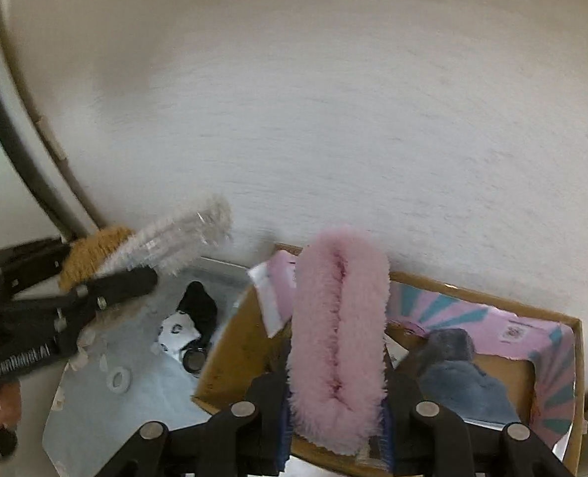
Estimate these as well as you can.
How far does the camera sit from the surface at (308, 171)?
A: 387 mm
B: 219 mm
B

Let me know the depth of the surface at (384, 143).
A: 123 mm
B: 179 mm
B

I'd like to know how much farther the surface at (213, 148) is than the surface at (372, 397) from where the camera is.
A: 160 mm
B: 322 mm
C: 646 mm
A

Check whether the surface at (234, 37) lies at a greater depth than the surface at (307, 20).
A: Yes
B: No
A

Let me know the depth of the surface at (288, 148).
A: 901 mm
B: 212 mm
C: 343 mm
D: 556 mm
B

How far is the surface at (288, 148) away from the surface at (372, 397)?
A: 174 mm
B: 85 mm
A

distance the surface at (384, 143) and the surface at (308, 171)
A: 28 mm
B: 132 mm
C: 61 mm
C

